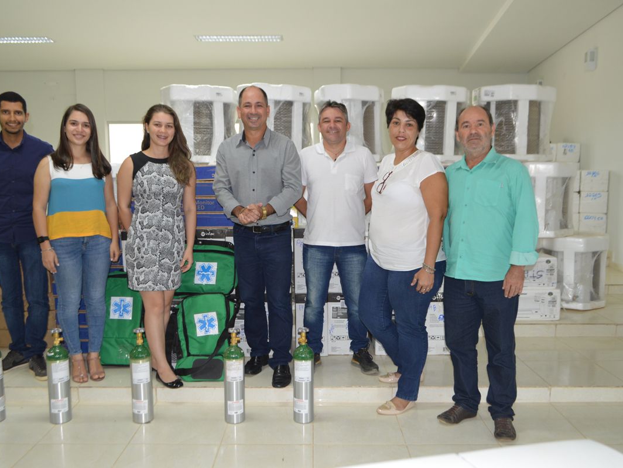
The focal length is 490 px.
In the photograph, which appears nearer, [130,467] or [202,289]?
[130,467]

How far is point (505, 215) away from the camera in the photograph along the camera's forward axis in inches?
86.4

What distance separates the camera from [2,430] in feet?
8.06

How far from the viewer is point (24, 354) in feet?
9.83

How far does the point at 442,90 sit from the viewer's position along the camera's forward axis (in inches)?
140

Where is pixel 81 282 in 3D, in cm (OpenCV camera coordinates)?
(-129, 27, 271)

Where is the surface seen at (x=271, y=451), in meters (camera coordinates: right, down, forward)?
(-0.19, 1.00, 2.26)

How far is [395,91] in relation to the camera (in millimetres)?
3692

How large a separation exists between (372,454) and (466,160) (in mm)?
1422

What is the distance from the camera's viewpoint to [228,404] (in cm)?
250

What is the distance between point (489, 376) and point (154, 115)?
6.93 ft

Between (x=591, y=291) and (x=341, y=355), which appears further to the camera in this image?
(x=591, y=291)

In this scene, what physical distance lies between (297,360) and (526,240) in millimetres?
1194

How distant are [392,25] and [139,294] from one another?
563 cm

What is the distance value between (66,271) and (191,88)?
1539mm

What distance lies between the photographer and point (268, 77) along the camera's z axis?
9.76 meters

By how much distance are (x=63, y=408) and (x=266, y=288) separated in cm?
122

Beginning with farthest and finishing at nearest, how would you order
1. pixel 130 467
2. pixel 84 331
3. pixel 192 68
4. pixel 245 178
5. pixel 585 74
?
pixel 192 68 → pixel 585 74 → pixel 84 331 → pixel 245 178 → pixel 130 467

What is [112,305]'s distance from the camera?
9.81 feet

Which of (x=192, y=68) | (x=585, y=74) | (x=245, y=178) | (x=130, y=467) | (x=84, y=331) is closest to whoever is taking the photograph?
(x=130, y=467)

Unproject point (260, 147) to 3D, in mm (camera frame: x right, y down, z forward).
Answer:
(-277, -470, 2662)

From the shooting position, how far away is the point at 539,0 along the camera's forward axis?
228 inches

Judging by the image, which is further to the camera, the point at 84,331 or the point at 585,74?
the point at 585,74
